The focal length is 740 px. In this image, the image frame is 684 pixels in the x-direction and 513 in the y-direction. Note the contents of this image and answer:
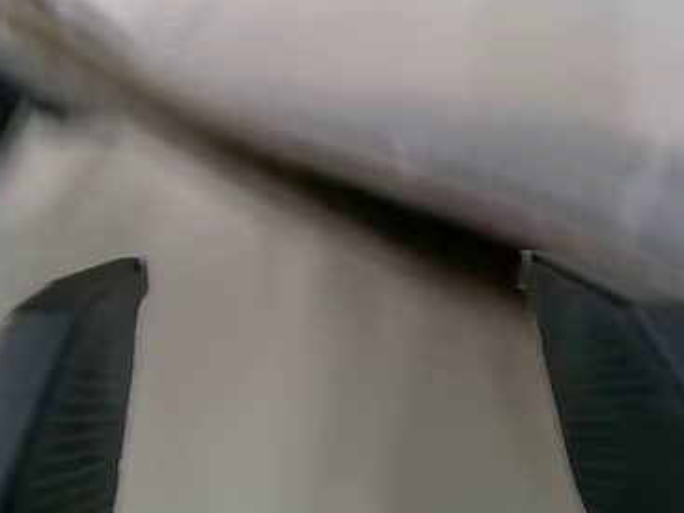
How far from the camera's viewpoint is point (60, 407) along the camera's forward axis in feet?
0.21

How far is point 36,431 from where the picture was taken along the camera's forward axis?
0.196 feet

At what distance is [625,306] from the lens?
0.252 feet

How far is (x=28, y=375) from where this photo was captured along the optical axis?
6.5cm

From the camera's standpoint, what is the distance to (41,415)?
61mm

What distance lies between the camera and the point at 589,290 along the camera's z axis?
8.3cm

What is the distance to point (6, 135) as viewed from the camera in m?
0.25

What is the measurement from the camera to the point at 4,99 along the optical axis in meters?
0.24
